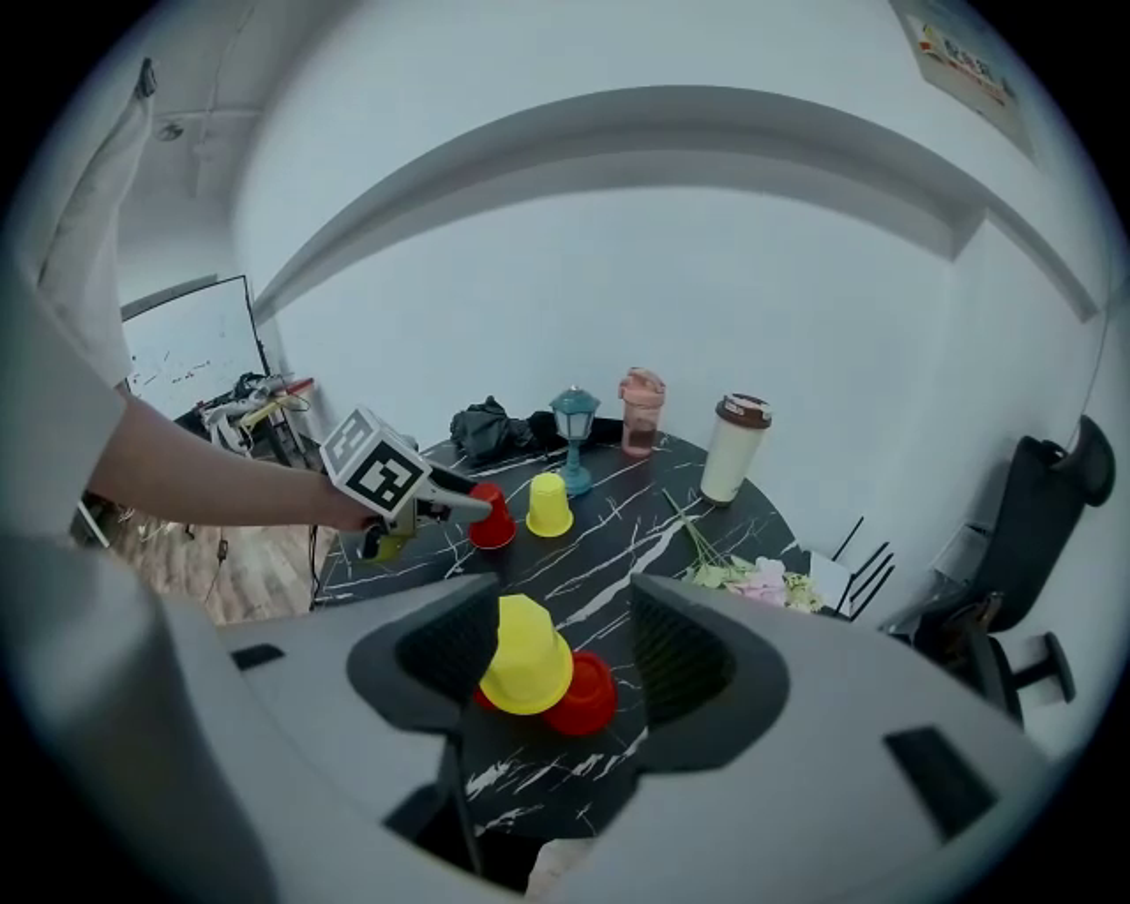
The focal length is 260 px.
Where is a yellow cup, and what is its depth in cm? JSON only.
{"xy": [551, 516], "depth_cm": 38.3}
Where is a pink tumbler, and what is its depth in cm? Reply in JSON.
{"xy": [641, 391], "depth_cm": 52.4}
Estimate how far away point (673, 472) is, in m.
0.536
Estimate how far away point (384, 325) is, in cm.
96.8
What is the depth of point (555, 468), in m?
0.552
